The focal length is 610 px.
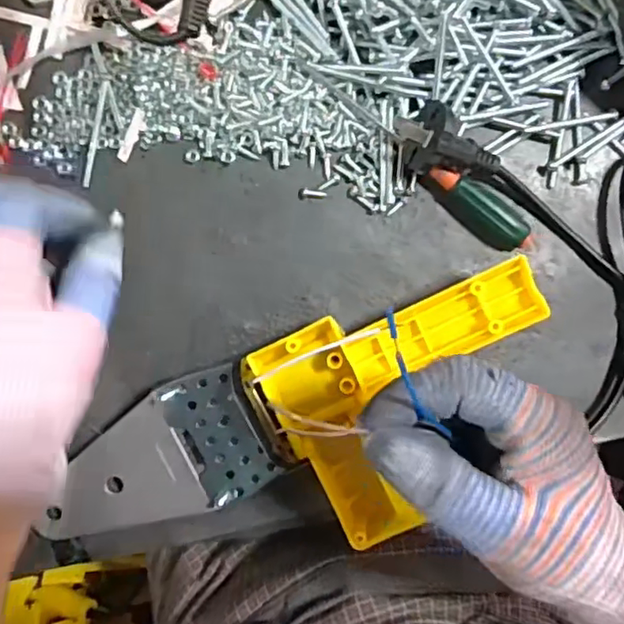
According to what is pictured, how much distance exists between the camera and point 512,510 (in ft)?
0.69

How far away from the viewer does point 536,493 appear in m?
0.21

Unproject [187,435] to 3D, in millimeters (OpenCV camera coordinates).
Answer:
(-62, 62, 309)

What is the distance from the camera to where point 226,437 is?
1.004 ft

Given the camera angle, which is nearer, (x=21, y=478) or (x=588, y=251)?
(x=21, y=478)

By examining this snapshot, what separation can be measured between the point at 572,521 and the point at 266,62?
0.26 metres

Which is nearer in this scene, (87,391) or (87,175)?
(87,391)

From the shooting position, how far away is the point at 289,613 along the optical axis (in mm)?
386

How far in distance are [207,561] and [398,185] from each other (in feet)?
1.10

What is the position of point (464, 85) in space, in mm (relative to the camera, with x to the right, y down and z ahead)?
(79, -116, 311)

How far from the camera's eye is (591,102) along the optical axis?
0.34 metres

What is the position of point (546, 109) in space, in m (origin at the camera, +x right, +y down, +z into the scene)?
(0.127, -0.110, 0.325)

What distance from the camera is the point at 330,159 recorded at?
1.067ft

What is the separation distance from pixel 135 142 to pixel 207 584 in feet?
1.08

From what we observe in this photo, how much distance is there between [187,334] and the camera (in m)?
0.33

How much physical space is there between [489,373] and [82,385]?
0.17 metres

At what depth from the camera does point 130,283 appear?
337mm

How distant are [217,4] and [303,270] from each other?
0.14 m

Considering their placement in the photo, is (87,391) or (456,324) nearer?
(87,391)

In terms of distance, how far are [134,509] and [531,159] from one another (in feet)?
0.93

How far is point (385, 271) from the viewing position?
331mm
